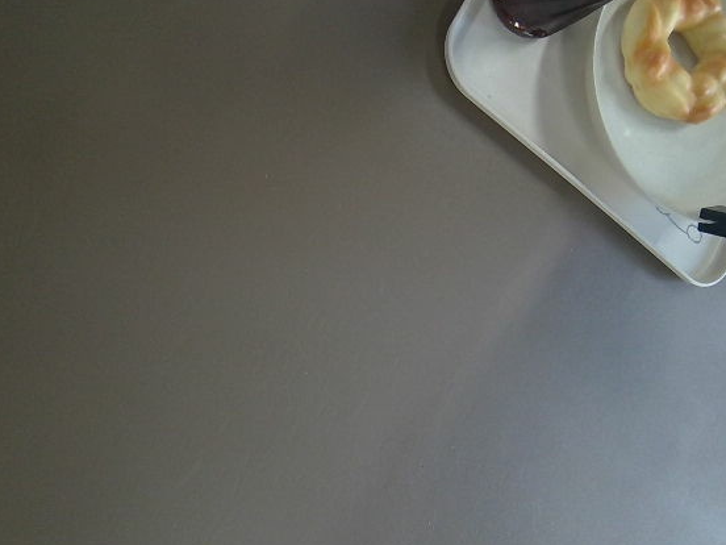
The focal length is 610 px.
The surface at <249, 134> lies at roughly 14.2 inches from the camera.
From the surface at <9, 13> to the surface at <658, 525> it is 22.6 inches.
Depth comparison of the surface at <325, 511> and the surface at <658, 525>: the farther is the surface at <658, 525>.
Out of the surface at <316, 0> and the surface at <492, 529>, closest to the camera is the surface at <316, 0>.
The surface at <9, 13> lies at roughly 12.4 inches from the camera.
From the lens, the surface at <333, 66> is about 15.0 inches away.
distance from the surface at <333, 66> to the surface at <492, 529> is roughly 13.2 inches
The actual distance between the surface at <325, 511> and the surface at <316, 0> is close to 12.5 inches.
